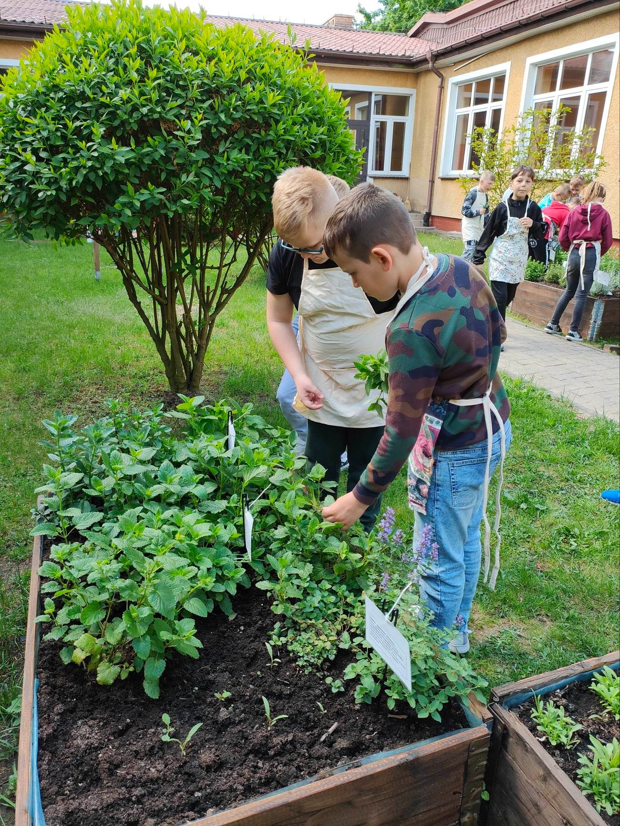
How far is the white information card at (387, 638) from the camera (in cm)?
149.2
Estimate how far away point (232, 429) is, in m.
2.55
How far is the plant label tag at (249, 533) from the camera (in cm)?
200.8
